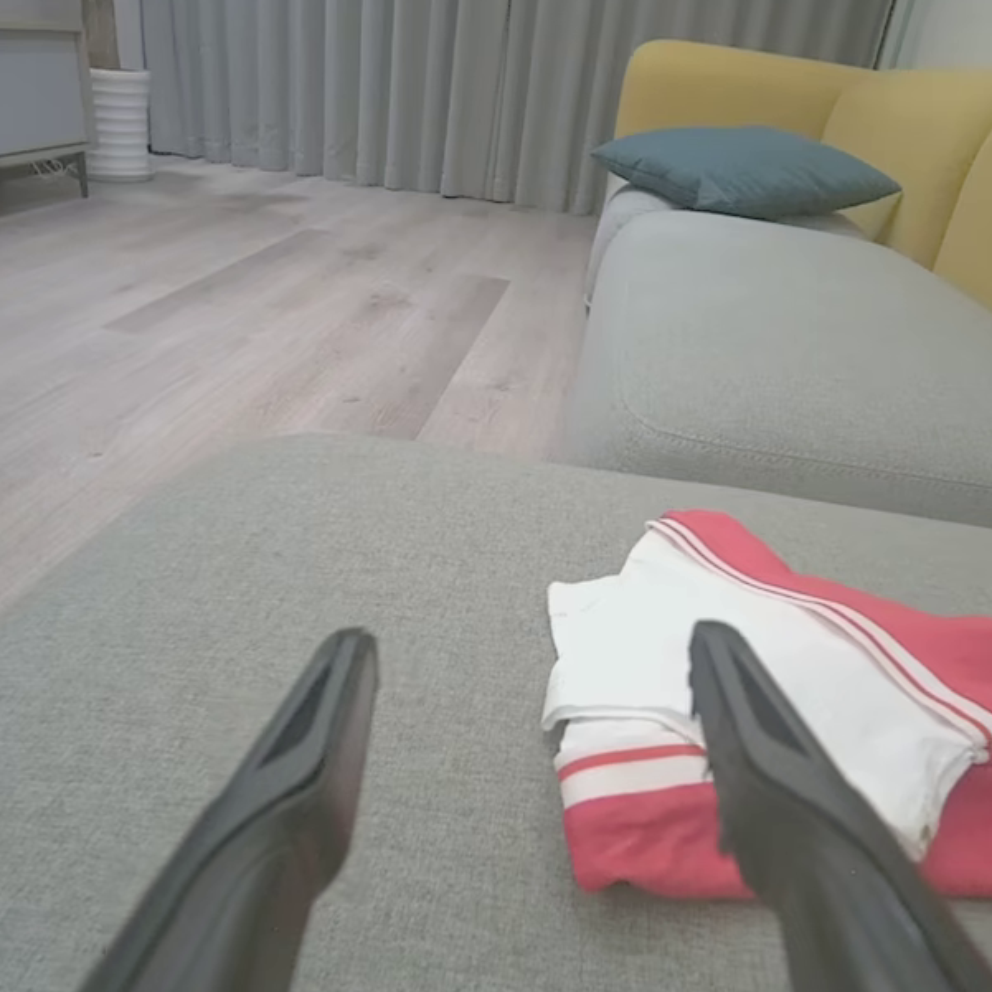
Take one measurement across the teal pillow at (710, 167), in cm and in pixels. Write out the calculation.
Actual size ≈ 65.0 cm
Edge pixels: (593, 154), (899, 188)
Size in the image = √((899 - 593)² + (188 - 154)²) = 308 px
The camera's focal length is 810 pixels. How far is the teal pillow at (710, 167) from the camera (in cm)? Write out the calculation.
Depth = focal length · actual size / size in the image = 810 · 65.0 / 308 = 170.9 cm
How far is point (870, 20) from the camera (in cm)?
304.7
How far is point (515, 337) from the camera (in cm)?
190.3
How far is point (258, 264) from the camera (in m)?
2.155
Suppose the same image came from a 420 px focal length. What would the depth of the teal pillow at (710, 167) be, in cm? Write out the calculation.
Depth = focal length · actual size / size in the image = 420 · 65.0 / 308 = 88.6 cm
